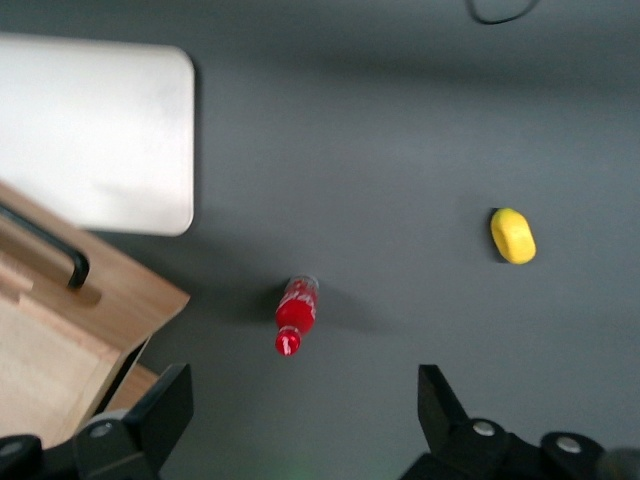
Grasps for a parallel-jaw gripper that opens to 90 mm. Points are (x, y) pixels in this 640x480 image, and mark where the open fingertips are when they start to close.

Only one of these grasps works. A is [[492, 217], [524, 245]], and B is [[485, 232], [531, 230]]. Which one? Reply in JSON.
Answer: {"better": "B", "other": "finger_hits_object"}

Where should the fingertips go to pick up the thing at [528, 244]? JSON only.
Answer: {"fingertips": [[485, 246], [531, 222]]}

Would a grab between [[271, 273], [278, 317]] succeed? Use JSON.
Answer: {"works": false, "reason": "misses"}

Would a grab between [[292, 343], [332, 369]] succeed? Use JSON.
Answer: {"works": false, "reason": "finger_hits_object"}

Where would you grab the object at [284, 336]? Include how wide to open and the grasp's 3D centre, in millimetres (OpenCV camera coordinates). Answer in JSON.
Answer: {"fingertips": [[270, 329], [310, 338]], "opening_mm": 49, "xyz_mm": [-41, 113, 465]}

